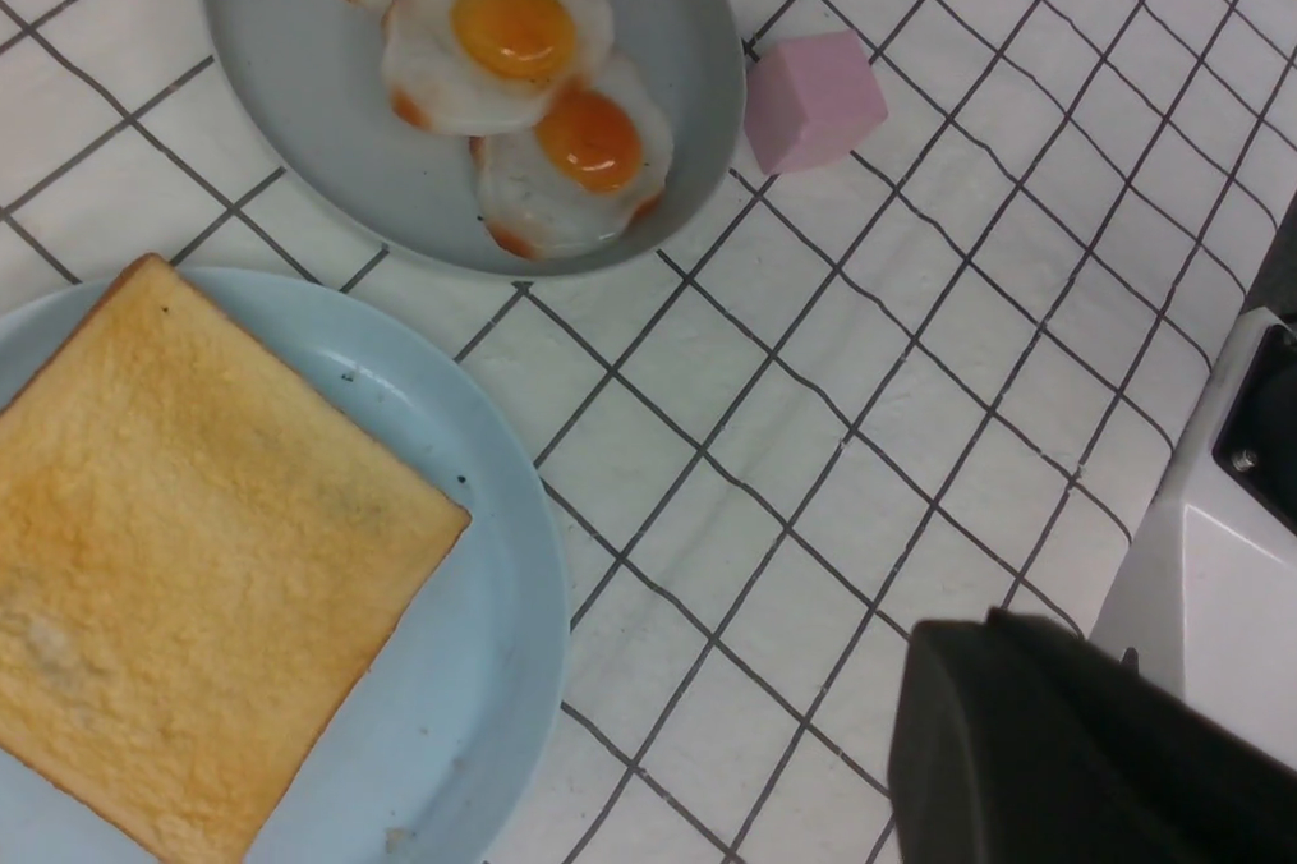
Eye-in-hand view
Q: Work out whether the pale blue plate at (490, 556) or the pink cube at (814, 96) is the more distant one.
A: That would be the pink cube.
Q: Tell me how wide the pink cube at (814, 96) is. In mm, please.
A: About 48 millimetres across.
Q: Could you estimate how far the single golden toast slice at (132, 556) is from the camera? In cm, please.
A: I'd estimate 27.8 centimetres.
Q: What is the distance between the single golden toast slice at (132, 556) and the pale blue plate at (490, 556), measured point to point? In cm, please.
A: roughly 10.6 centimetres
